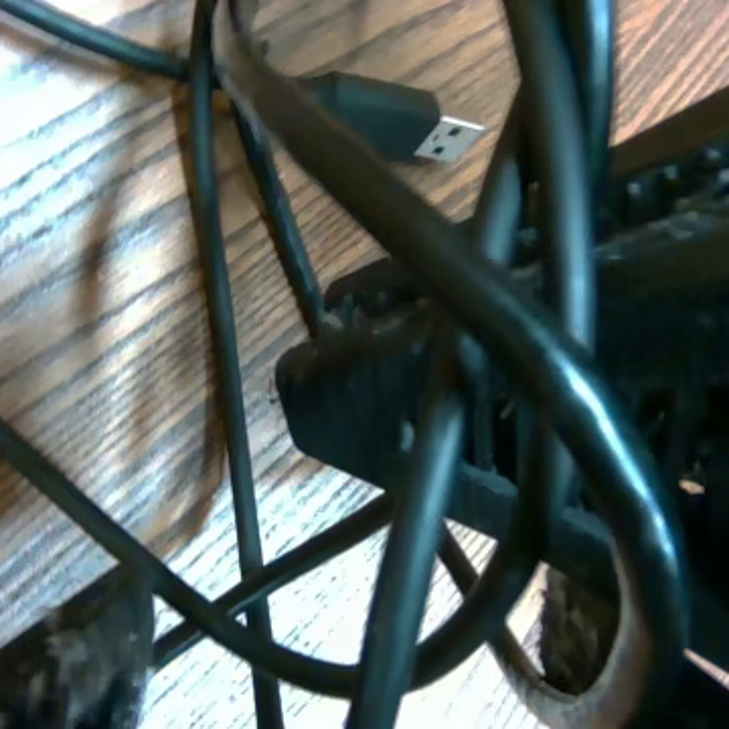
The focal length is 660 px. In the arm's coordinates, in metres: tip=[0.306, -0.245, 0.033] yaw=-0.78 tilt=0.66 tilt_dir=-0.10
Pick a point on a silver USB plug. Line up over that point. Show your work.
Silver USB plug: pixel (422, 128)
Spot straight below the gripper: (243, 523)
Error right in the image: about 0.034 m
Error up in the image: about 0.080 m
Image right, in the arm's axes = (cos(yaw), sin(yaw)) = (cos(-0.78), sin(-0.78)) = (0.711, -0.703)
Image up, in the arm's axes = (-sin(yaw), cos(yaw)) = (0.703, 0.711)
Move = error right * image right + error up * image up = 0.034 * (0.711, -0.703) + 0.080 * (0.703, 0.711) = (0.080, 0.033) m
Goal = tip + move = (0.306, -0.245) + (0.080, 0.033) = (0.386, -0.212) m
Length of the move = sqrt(0.080^2 + 0.033^2) = 0.087 m
Lined up to begin with (within 0.02 m)? 0.087 >= 0.02, so no
